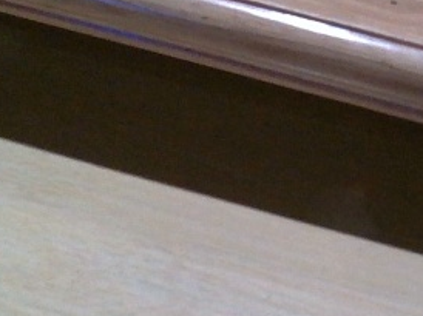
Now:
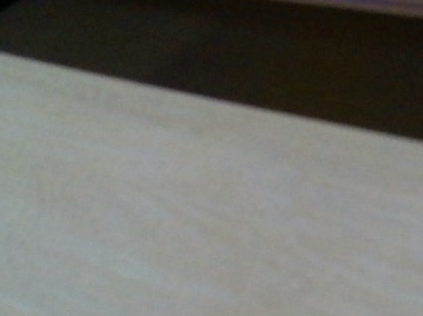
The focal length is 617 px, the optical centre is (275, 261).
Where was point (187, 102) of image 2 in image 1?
[7, 152]
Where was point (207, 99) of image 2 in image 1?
[35, 149]
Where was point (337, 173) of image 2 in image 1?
[217, 261]
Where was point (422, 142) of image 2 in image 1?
[304, 223]
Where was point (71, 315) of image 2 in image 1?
out of view
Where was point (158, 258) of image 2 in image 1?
out of view
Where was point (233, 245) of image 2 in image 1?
out of view
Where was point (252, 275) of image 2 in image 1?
out of view
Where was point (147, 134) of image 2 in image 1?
out of view
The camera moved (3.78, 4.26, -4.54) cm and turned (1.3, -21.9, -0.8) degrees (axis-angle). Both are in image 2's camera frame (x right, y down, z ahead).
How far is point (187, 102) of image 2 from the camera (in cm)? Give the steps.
Same point in image 1: (7, 152)
Lens distortion: small
Without the rotation = (7, 152) rotated by (-1.3, 21.9, 0.8) degrees = (260, 173)
Shift in x = 260 - 187 = 73 px
Pixels from centre = 260 - 275 = -15 px
Depth = (focal length * move right - pixels from centre * move ahead) / shift = (617 * 3.78 - (-15) * (-4.54)) / 73 = (2332.26 - 68.1) / 73 = 2264.16 / 73 = 31.0 cm
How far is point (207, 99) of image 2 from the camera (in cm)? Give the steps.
Same point in image 1: (35, 149)
Lens distortion: small
Without the rotation = (35, 149) rotated by (-1.3, 21.9, 0.8) degrees = (284, 169)
Shift in x = 284 - 207 = 77 px
Pixels from centre = 284 - 275 = 9 px
Depth = (focal length * move right - pixels from centre * move ahead) / shift = (617 * 3.78 - 9 * (-4.54)) / 77 = (2332.26 - (-40.86)) / 77 = 2373.12 / 77 = 30.8 cm
